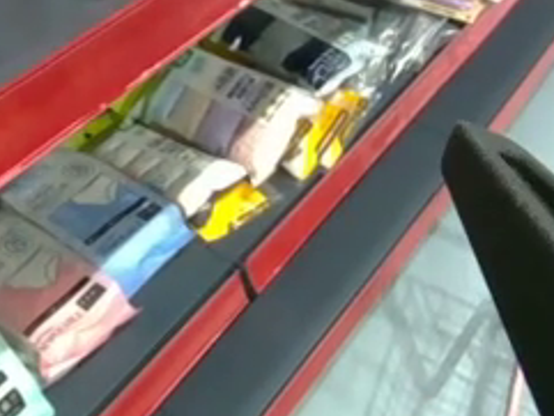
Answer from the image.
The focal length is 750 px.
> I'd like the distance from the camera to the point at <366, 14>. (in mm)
1066 millimetres
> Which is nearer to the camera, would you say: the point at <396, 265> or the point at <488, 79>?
the point at <396, 265>
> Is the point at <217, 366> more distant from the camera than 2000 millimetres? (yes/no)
no
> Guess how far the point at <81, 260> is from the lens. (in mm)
728 millimetres
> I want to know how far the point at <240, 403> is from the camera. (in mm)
1119 millimetres
